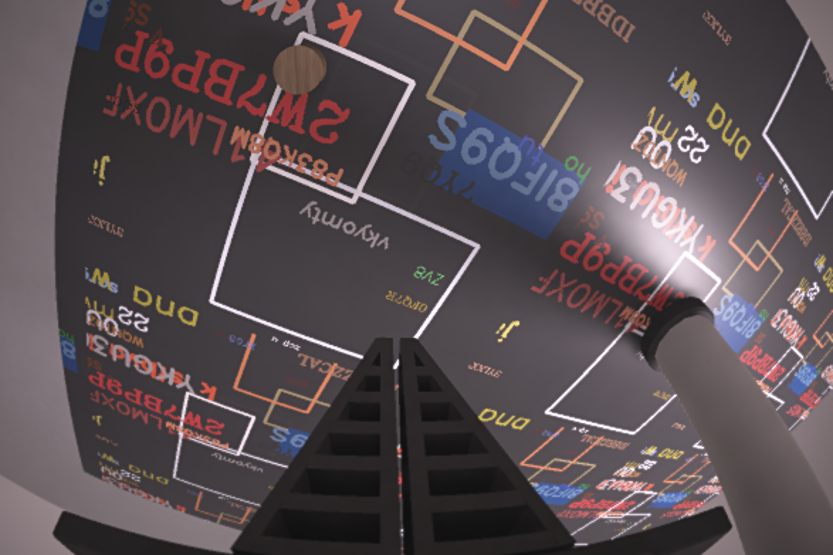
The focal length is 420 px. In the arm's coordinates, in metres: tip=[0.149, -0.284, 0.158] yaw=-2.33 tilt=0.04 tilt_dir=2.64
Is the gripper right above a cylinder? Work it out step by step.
Cylinder: pixel (300, 68)
Going straight down, the gripper lands at: (383, 146)
Offset right in the image ≈ -0.051 m
Offset up in the image ≈ 0.055 m
Image right, in the arm's axes = (cos(yaw), sin(yaw)) = (cos(-2.33), sin(-2.33)) = (-0.688, -0.725)
Image up, in the arm's axes = (-sin(yaw), cos(yaw)) = (0.725, -0.688)
Move = offset right × image right + offset up × image up = -0.051 × (-0.688, -0.725) + 0.055 × (0.725, -0.688) = (0.075, -0.001) m
Target = tip + move = (0.149, -0.284) + (0.075, -0.001) = (0.224, -0.285) m
Length of the move = √(0.075² + (-0.001)²) = 0.075 m
Lined up (within 0.02 m)? 0.075 ≥ 0.02, so no
